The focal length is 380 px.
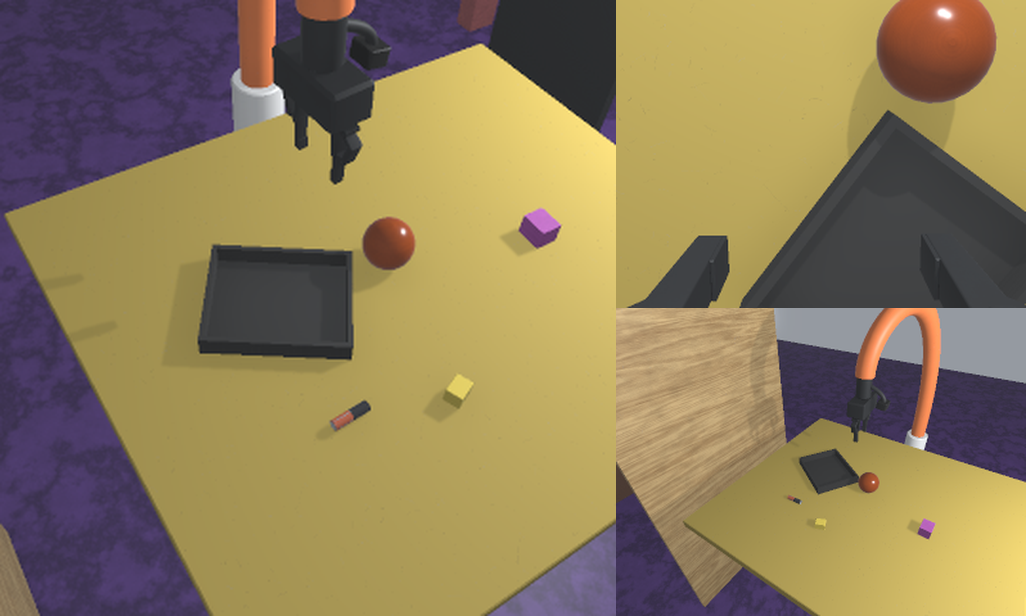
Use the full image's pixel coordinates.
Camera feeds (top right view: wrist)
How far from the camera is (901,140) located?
28.1cm

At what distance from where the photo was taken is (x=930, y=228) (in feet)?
0.969

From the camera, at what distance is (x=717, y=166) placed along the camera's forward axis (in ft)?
0.951

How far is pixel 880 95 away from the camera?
277 mm

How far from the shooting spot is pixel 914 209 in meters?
0.292

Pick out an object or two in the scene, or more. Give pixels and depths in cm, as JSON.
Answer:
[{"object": "ball", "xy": [936, 44], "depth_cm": 20.0}, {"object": "tray", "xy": [871, 263], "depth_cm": 30.2}]

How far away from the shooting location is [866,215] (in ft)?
0.963

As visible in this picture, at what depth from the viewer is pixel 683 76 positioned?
275 millimetres

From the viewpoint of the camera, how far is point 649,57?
0.893ft
